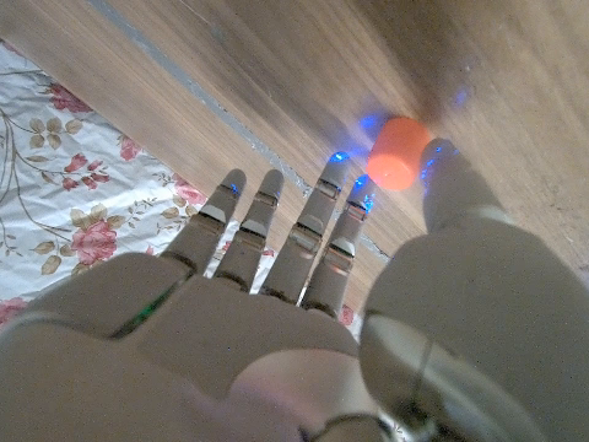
distance from camera to the cap at <396, 155>, in centimetres?
Answer:
around 13.3 cm
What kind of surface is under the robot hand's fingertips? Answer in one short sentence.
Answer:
The fingertips are above a wooden surface.
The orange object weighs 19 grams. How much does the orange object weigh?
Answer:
19 grams
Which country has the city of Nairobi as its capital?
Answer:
Kenya
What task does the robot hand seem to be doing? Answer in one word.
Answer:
Grasping
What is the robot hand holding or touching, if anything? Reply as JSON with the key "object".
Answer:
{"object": "small orange cylinder"}
What's the length of the vector from the spot at <43, 233> to the cap at <396, 155>, in centimetres?
Answer:
around 45.7 cm
